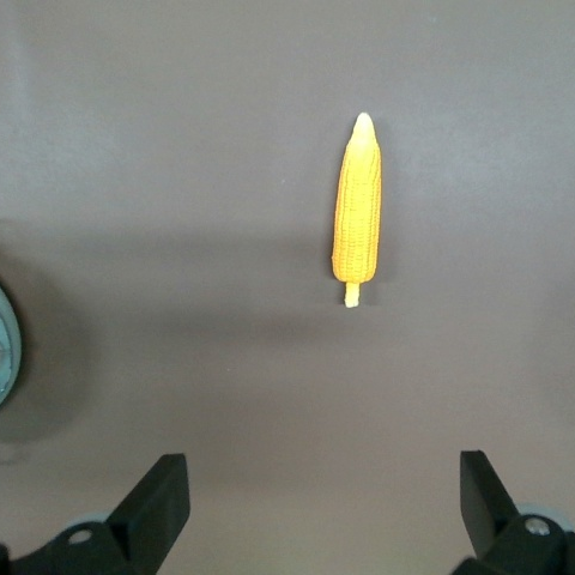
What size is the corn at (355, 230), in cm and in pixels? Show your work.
Actual size ≈ 21.2 cm
Edge pixels: (352, 307), (362, 113)
Size in pixels = √((362 - 352)² + (307 - 113)²) = 194 px
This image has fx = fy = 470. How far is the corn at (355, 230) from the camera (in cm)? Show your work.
Depth = focal length · actual size / size in pixels = 470 · 21.2 / 194 = 51.4 cm
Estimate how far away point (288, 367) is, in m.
0.571
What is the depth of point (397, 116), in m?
0.506
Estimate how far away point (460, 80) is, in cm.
49.5
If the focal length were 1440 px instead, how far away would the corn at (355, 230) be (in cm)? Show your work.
Depth = focal length · actual size / size in pixels = 1440 · 21.2 / 194 = 157.4 cm
